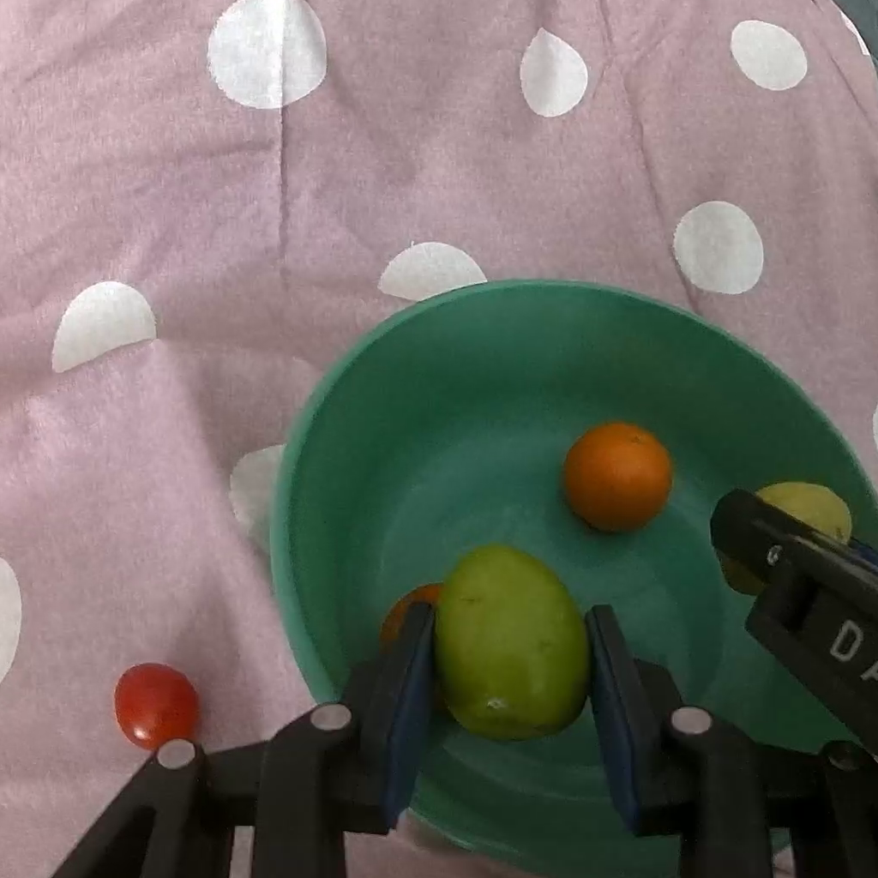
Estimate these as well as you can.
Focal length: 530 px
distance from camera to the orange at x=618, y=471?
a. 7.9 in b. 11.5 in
a
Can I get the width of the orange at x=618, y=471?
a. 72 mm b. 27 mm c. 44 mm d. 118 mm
c
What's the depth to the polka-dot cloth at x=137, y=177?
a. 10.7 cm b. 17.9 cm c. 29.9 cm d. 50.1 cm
b
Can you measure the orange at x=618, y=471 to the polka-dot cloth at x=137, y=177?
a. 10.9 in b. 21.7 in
a
